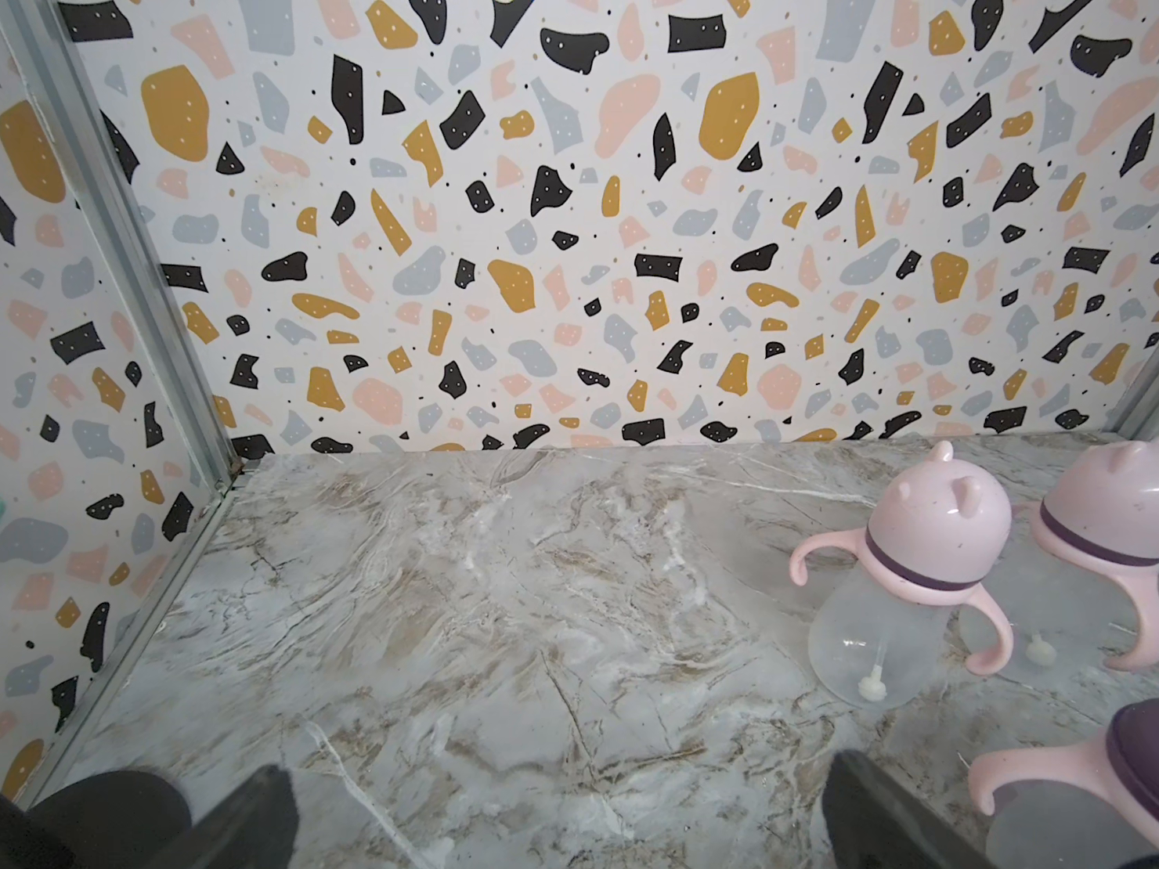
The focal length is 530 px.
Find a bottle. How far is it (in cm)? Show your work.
Location: (927, 546)
Opposite edges: (820, 608), (1002, 544)
Size in pixels = √((1002 − 820)² + (608 − 544)²) = 193 px
Real size ≈ 12.0 cm
Distance from the camera = focal length × real size / size in pixels = 530 × 12.0 / 193 = 33.0 cm
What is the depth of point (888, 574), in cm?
32.9
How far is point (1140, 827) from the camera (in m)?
0.227
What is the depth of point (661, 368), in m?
0.644
